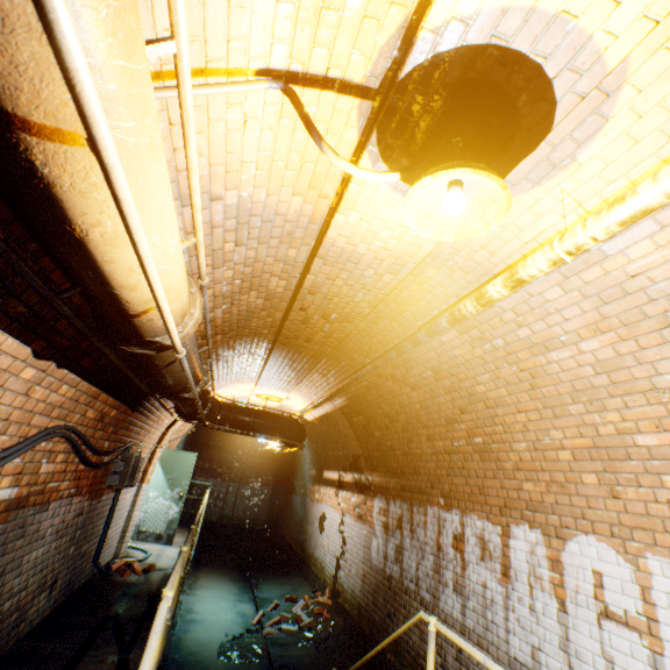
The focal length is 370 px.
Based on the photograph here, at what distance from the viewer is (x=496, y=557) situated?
13.1ft

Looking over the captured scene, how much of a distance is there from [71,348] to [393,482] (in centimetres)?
539

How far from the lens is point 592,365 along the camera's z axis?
112 inches

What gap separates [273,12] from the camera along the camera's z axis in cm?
147

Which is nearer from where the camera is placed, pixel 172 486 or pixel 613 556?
pixel 613 556

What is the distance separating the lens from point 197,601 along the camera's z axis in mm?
8410

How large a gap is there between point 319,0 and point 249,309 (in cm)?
330

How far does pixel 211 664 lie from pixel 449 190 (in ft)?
25.2

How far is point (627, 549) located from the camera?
278cm

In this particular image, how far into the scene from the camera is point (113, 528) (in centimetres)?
653

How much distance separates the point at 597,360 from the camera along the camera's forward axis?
9.13 ft

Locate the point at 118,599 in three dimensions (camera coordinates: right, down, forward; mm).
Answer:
(-3054, 3716, 5196)

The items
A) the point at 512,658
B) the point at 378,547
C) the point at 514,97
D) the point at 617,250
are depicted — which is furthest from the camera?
the point at 378,547

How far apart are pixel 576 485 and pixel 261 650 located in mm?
6441

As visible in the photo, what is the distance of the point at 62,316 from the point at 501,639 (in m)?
4.81

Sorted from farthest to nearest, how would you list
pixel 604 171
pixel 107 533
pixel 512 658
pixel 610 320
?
pixel 107 533 → pixel 512 658 → pixel 610 320 → pixel 604 171

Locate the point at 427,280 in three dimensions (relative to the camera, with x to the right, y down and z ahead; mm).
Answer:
(841, -496, 3414)

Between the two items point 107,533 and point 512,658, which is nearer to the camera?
point 512,658

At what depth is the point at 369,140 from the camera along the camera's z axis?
2042mm

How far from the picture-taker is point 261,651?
21.6 feet

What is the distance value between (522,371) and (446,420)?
1592 millimetres

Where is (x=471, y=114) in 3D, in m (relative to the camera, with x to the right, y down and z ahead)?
(0.67, -1.08, 1.83)

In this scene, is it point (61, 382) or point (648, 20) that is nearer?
point (648, 20)
